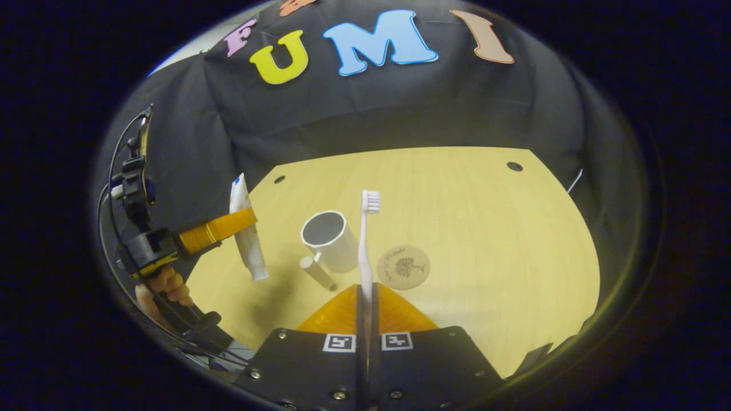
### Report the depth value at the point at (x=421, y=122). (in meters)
0.528

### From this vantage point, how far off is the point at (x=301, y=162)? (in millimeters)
767

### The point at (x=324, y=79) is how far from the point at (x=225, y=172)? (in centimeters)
72.6

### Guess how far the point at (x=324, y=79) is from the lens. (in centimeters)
49.0

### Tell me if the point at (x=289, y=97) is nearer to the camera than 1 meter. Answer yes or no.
yes

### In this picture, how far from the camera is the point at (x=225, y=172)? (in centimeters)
74.8

